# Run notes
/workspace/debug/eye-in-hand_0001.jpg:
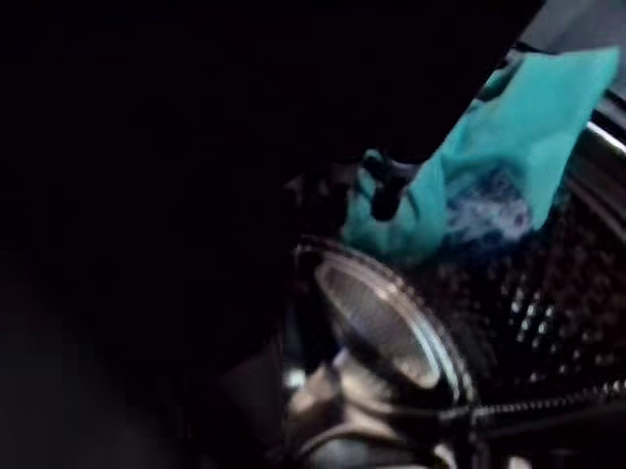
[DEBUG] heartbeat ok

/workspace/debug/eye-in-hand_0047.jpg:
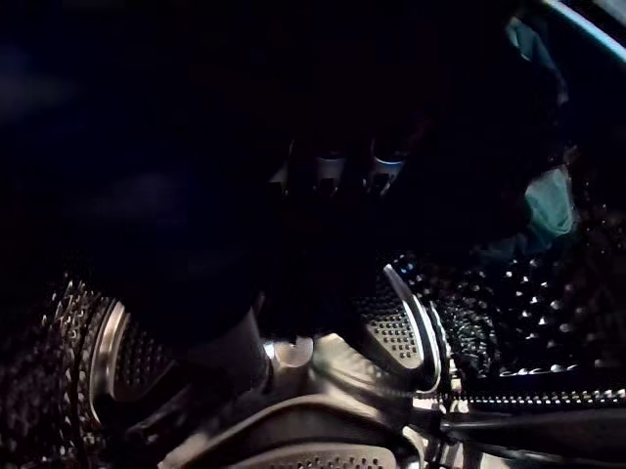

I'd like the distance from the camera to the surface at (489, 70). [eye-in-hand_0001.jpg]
Estimated at 6.9 centimetres.
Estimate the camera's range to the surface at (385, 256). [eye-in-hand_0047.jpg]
Estimated at 12.4 centimetres.
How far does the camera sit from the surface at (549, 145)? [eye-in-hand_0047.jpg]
Around 8.0 centimetres.
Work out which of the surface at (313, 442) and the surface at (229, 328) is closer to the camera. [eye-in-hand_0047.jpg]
The surface at (229, 328) is nearer the lens.
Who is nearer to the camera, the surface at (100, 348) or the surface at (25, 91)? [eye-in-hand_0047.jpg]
The surface at (25, 91) is closest.
